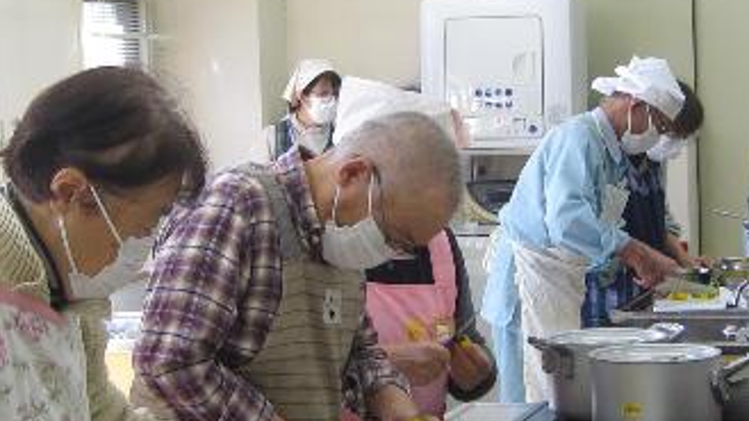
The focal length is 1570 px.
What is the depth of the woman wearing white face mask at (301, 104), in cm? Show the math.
Edge pixels: (313, 59), (296, 157)
Real size ≈ 37.3 cm
Size in pixels = sqrt((313 - 296)^2 + (157 - 59)^2) = 99 px
Depth = focal length * real size / size in pixels = 1570 * 37.3 / 99 = 591.5 cm
